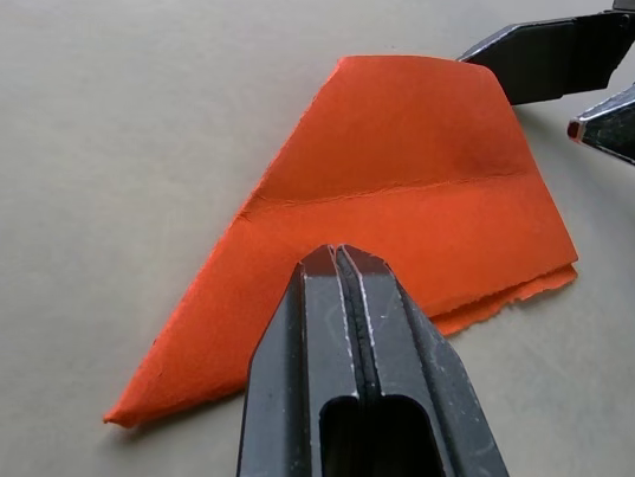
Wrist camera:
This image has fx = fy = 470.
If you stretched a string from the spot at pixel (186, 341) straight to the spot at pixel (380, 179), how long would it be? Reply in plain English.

Going straight from the spot at pixel (186, 341) to the spot at pixel (380, 179) covers 3 in.

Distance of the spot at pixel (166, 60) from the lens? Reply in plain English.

The distance from the camera to the spot at pixel (166, 60) is 5 in.

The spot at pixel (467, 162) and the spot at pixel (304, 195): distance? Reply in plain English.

The distance separating the spot at pixel (467, 162) and the spot at pixel (304, 195) is roughly 2 in.

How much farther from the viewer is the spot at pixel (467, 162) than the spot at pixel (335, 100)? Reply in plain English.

Behind the spot at pixel (335, 100), at a greater camera distance, sits the spot at pixel (467, 162), by 1 in.

